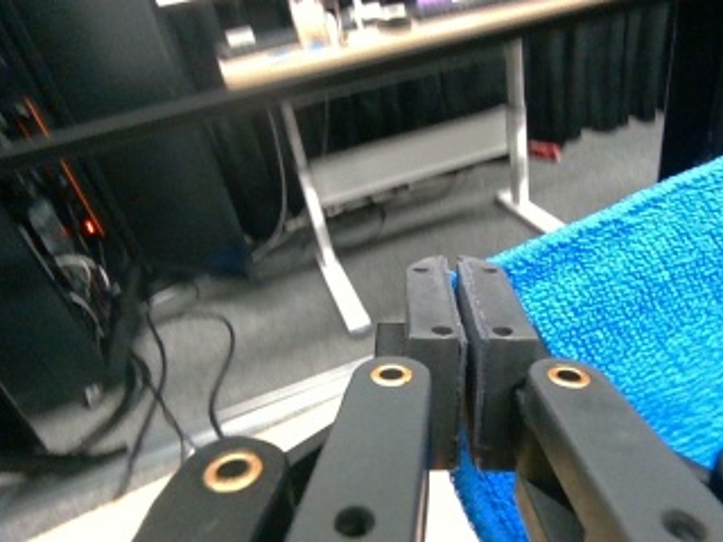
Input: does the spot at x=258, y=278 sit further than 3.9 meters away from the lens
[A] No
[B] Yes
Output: A
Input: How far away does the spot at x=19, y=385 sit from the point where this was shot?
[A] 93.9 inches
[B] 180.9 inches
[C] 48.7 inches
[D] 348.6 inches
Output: C
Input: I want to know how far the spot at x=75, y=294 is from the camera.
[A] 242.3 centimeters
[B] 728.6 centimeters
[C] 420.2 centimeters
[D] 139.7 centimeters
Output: D
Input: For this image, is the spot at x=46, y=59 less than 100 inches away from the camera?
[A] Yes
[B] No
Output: A
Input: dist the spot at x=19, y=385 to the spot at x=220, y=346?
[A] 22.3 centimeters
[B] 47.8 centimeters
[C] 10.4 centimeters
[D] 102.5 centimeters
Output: B
